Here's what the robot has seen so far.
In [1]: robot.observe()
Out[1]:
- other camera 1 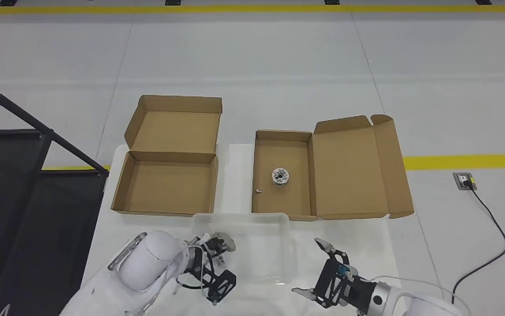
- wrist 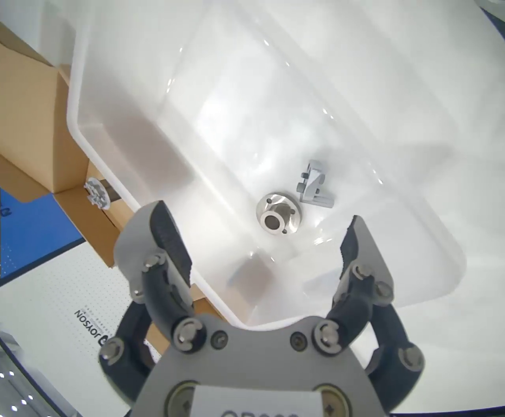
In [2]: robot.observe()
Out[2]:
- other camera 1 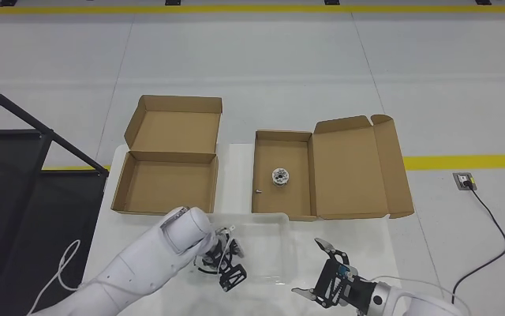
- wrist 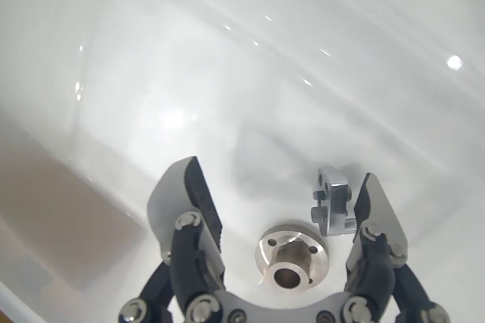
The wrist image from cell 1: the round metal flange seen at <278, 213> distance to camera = 20.9 cm
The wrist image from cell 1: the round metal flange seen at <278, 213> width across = 5.2 cm
